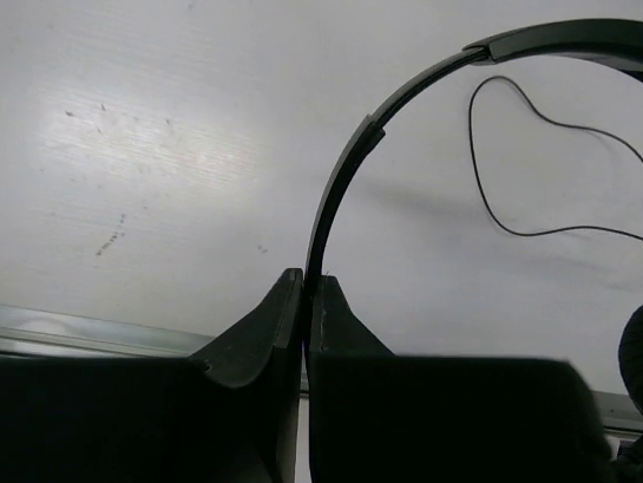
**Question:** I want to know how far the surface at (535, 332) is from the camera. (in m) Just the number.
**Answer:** 0.468

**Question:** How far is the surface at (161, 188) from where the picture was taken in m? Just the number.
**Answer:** 0.386

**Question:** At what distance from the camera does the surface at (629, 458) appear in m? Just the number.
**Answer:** 0.169

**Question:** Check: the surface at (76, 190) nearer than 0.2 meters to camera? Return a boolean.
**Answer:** False

